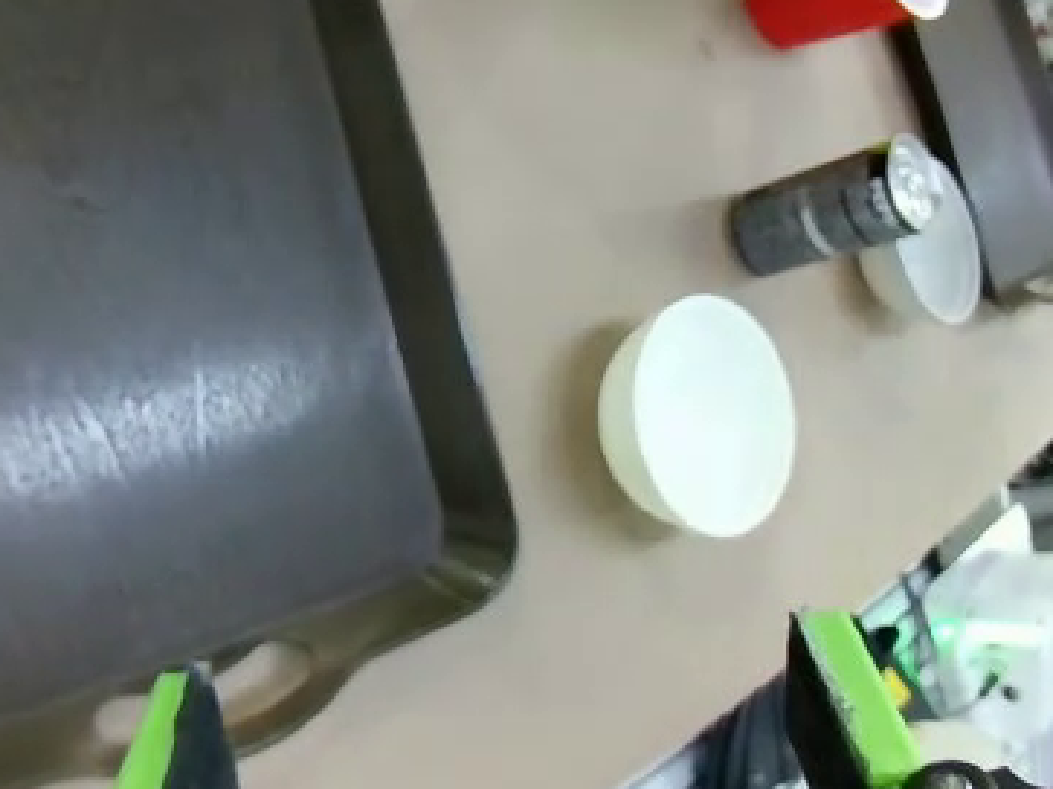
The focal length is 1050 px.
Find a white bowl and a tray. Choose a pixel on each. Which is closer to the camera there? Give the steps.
White bowl: pixel (697, 419), depth ≈ 50.1 cm
Tray: pixel (97, 393), depth ≈ 36.9 cm
Comparison: 36.9 < 50.1
Closer: tray
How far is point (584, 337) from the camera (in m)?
0.519
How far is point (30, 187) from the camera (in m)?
0.369
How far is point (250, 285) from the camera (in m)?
0.416
